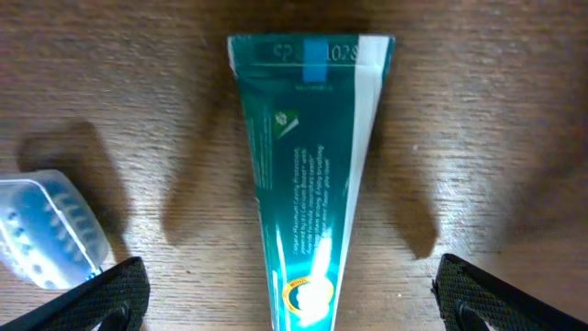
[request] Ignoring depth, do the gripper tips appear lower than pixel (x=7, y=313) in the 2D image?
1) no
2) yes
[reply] 1) no
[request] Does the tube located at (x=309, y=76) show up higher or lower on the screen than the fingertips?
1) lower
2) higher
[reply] 2) higher
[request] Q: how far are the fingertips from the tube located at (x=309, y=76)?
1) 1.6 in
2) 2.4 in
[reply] 2) 2.4 in
